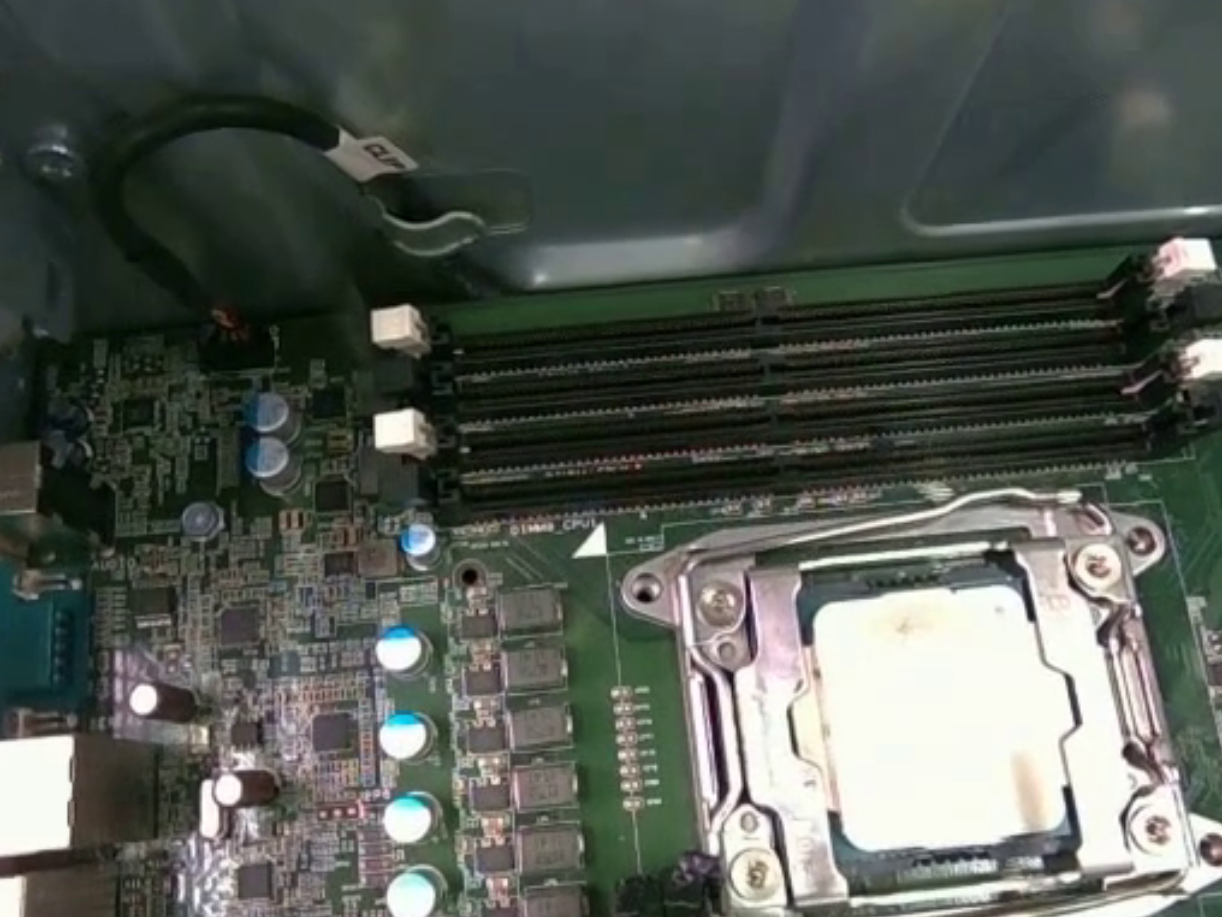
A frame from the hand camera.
Query: Verify: width of the cpu > 26 millimetres?
Result: yes
Query: Estimate the camera's range to the cpu. (Unit: mm)
Result: 165 millimetres
Query: Report the point-to-point distance between the motherboard at [561, 679] and the cpu at [941, 725]. (Unit: mm)
Result: 67 millimetres
